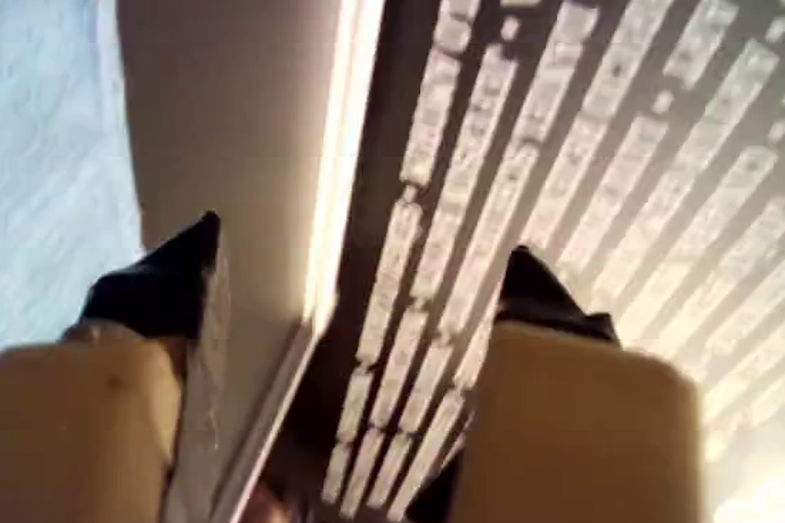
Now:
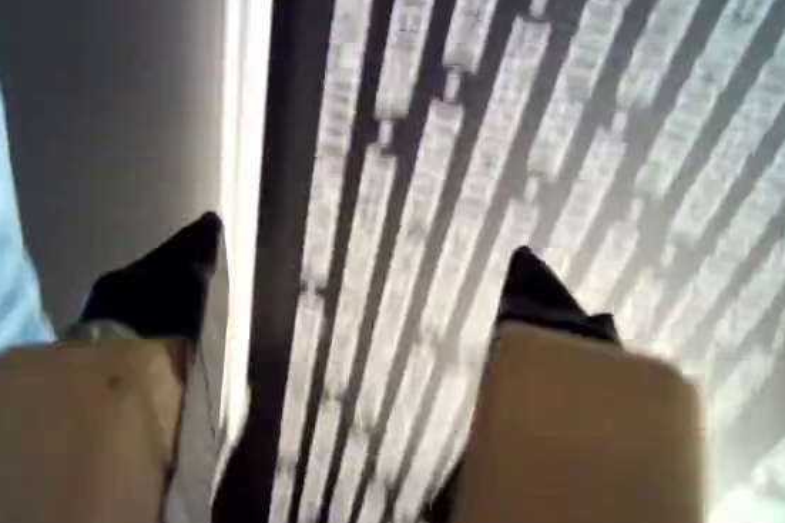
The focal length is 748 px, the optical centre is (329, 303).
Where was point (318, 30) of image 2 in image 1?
out of view
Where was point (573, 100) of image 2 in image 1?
[723, 9]
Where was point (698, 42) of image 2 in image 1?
out of view
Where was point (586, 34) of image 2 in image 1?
out of view
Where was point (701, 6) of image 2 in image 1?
out of view
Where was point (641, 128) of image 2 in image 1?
out of view
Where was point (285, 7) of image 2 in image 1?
out of view
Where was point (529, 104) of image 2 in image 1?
[672, 12]
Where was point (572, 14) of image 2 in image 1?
out of view
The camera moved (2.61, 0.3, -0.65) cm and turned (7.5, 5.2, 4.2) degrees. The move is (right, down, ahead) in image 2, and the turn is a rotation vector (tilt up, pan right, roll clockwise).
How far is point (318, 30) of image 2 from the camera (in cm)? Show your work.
Match in image 1: out of view, so can't triangulate
Depth by eye ≈ 57.0 cm
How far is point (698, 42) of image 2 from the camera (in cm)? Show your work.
Match in image 1: out of view, so can't triangulate
Depth by eye ≈ 51.1 cm
